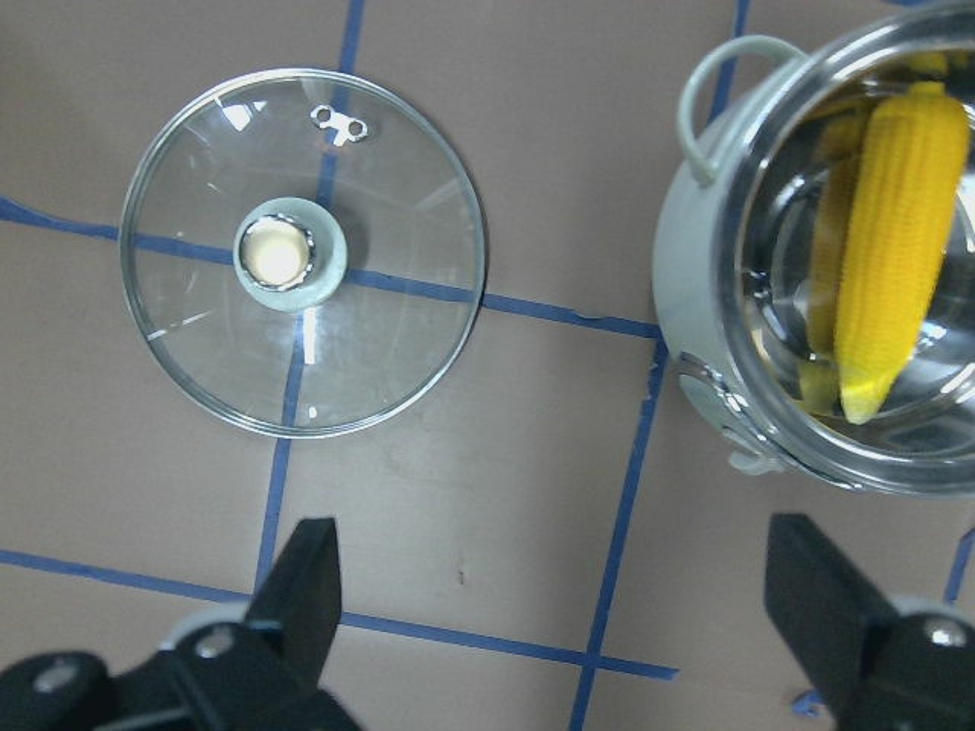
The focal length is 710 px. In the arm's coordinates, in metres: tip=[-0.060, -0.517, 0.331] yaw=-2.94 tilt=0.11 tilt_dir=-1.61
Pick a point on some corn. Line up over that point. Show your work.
Corn: pixel (916, 143)
Going straight down, the gripper lands at: (515, 375)
Error right in the image ≈ 0.206 m
Error up in the image ≈ 0.128 m
Image right, in the arm's axes = (cos(yaw), sin(yaw)) = (cos(-2.94), sin(-2.94)) = (-0.980, -0.200)
Image up, in the arm's axes = (-sin(yaw), cos(yaw)) = (0.200, -0.980)
Move = error right * image right + error up * image up = 0.206 * (-0.980, -0.200) + 0.128 * (0.200, -0.980) = (-0.176, -0.167) m
Goal = tip + move = (-0.060, -0.517) + (-0.176, -0.167) = (-0.236, -0.684) m
Length of the move = sqrt((-0.176)^2 + (-0.167)^2) = 0.243 m
Lined up to begin with (within 0.02 m)? 0.243 >= 0.02, so no
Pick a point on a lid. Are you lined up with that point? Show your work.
Lid: pixel (302, 232)
Going straight down, the gripper lands at: (515, 375)
Error right in the image ≈ -0.122 m
Error up in the image ≈ 0.091 m
Image right, in the arm's axes = (cos(yaw), sin(yaw)) = (cos(-2.94), sin(-2.94)) = (-0.980, -0.200)
Image up, in the arm's axes = (-sin(yaw), cos(yaw)) = (0.200, -0.980)
Move = error right * image right + error up * image up = -0.122 * (-0.980, -0.200) + 0.091 * (0.200, -0.980) = (0.138, -0.065) m
Goal = tip + move = (-0.060, -0.517) + (0.138, -0.065) = (0.078, -0.582) m
Length of the move = sqrt(0.138^2 + (-0.065)^2) = 0.153 m
Lined up (within 0.02 m)? 0.153 >= 0.02, so no
